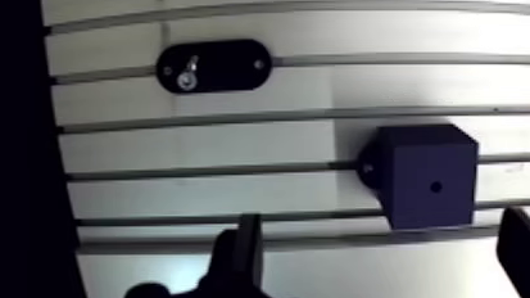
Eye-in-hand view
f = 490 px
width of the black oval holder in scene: 0.045 m
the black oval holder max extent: 0.105 m
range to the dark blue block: 0.396 m
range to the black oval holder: 0.425 m
